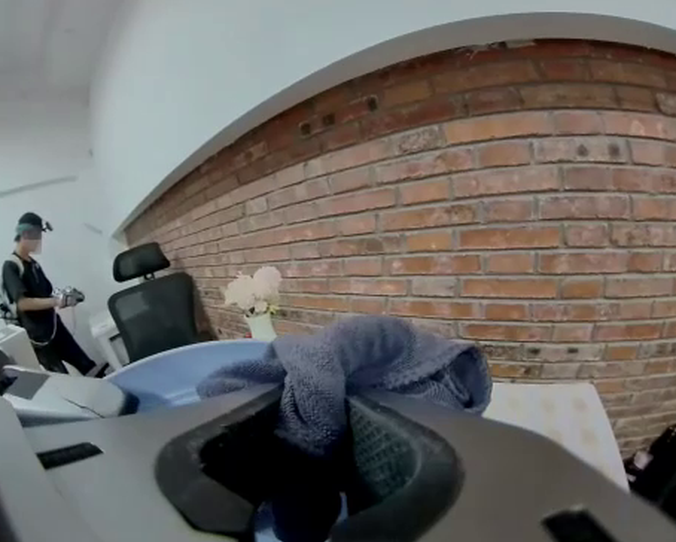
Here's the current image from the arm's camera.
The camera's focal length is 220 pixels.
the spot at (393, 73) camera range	45.0 cm
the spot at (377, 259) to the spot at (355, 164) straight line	26.7 cm
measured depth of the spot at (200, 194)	93.6 cm
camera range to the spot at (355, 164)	57.6 cm
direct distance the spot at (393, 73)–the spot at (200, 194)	95.1 cm
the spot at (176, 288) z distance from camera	110.2 cm
